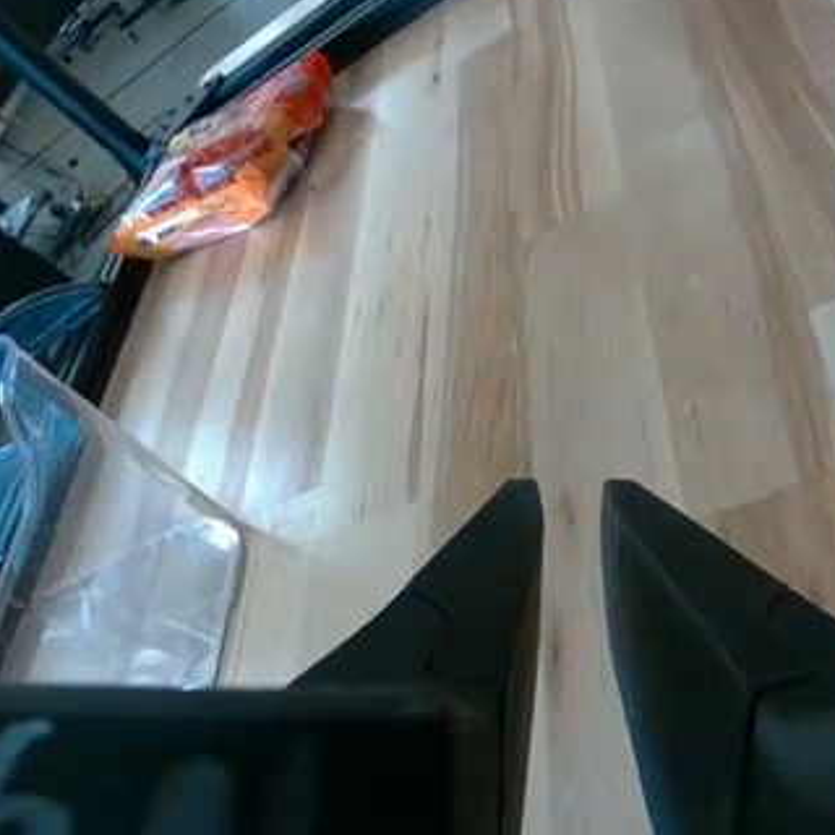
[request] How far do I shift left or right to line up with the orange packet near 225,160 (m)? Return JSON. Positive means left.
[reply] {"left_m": 0.165}
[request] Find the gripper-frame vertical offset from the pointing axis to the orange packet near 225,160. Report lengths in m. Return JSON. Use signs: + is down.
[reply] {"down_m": -0.008}
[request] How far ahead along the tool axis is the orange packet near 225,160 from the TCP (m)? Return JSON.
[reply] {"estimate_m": 0.385}
